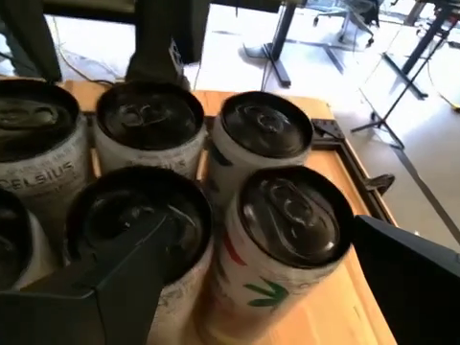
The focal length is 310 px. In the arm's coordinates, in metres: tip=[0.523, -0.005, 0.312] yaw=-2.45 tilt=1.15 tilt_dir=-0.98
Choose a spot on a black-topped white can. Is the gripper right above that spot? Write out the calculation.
Black-topped white can: at (297, 225)
Where the gripper would land: (253, 262)
Gap right in the image ~ 0.018 m
Gap up in the image ~ 0.014 m
Image right, in the arm's axes = (cos(yaw), sin(yaw)) = (cos(-2.45), sin(-2.45)) = (-0.770, -0.638)
Image up, in the arm's axes = (-sin(yaw), cos(yaw)) = (0.638, -0.770)
Move = gap right * image right + gap up * image up = 0.018 * (-0.770, -0.638) + 0.014 * (0.638, -0.770) = (-0.005, -0.022) m
Goal = tip + move = (0.523, -0.005) + (-0.005, -0.022) = (0.518, -0.027) m
Length of the move = sqrt((-0.005)**2 + (-0.022)**2) = 0.023 m
Lined up (within 0.02 m)? 0.023 >= 0.02, so no
